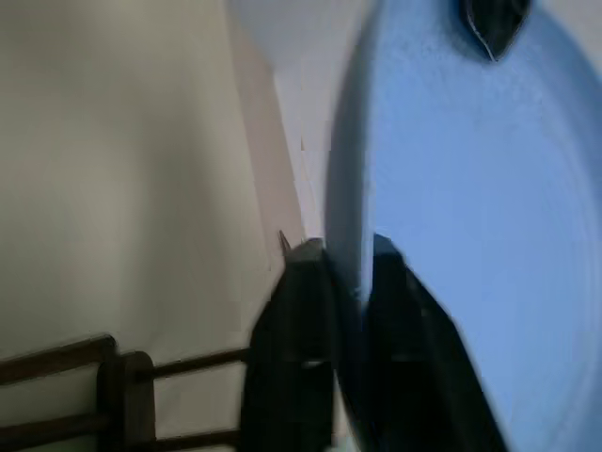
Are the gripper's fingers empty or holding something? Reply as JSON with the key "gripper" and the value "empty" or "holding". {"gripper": "holding"}
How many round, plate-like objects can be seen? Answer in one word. One
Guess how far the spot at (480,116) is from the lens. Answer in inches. 5.9
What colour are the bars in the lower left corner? Dark brown
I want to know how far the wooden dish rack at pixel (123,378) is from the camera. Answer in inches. 7.6
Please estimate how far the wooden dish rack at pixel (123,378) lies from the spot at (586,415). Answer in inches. 8.5
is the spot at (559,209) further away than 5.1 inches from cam yes
